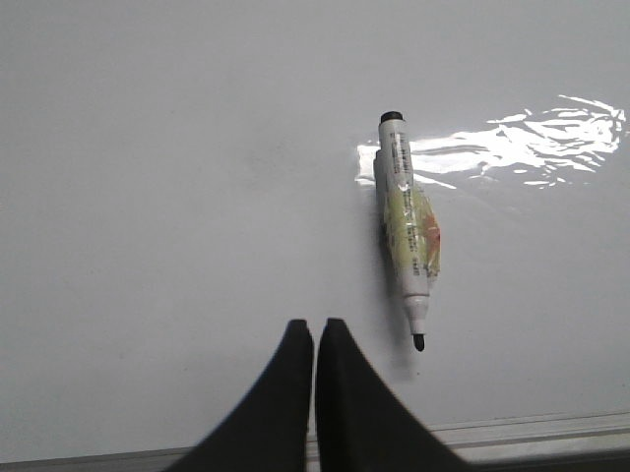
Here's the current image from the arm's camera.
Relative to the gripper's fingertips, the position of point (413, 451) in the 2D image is lower.
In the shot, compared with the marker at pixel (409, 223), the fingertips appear lower.
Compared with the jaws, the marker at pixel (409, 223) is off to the right.
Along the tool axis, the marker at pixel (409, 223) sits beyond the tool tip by 0.13 metres.
